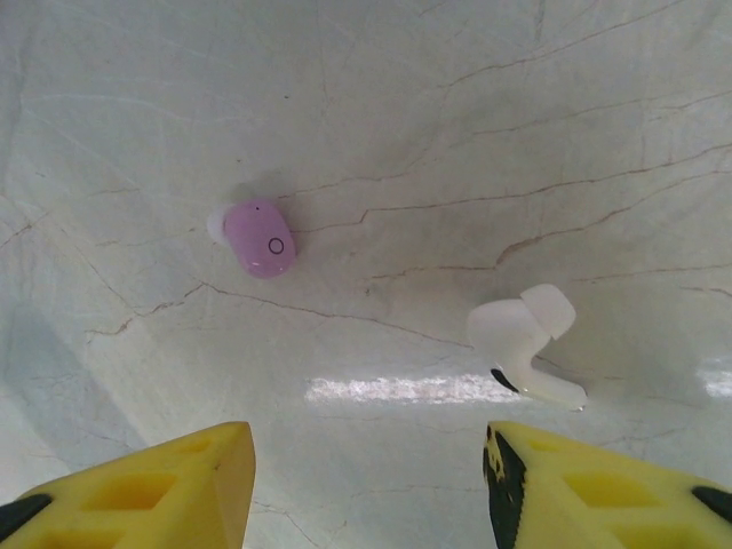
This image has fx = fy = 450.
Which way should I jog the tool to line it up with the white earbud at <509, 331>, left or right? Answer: right
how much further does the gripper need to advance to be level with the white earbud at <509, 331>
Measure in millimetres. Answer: 23
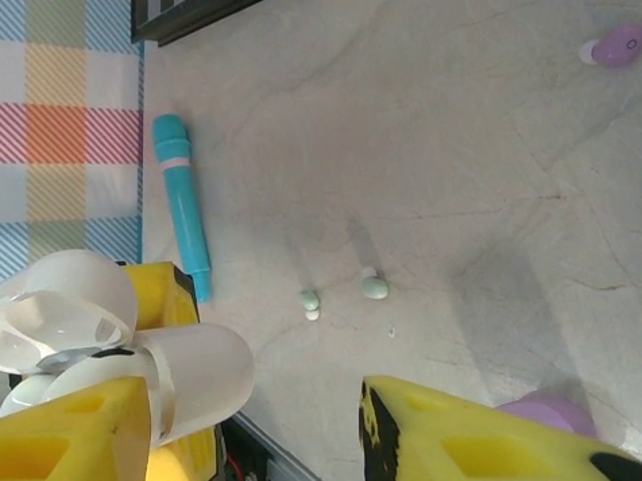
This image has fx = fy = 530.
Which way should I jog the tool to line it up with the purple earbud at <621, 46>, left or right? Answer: right
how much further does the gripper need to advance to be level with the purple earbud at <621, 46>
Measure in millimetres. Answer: 193
